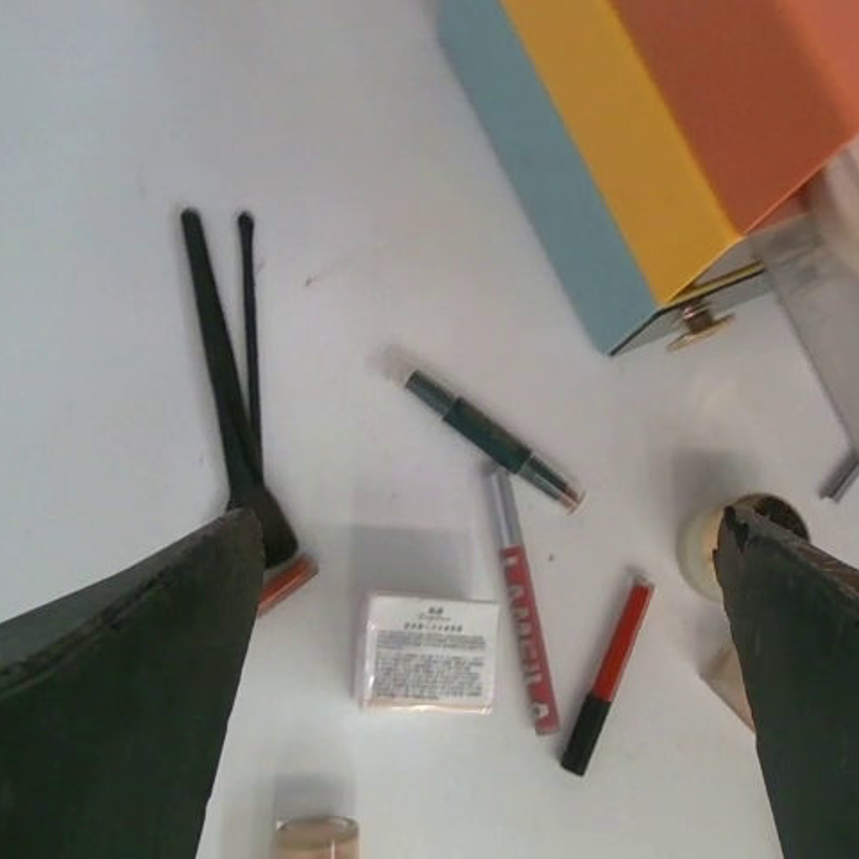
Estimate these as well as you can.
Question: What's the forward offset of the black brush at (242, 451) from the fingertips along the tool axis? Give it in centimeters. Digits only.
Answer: 15.0

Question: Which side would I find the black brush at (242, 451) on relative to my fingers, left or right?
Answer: left

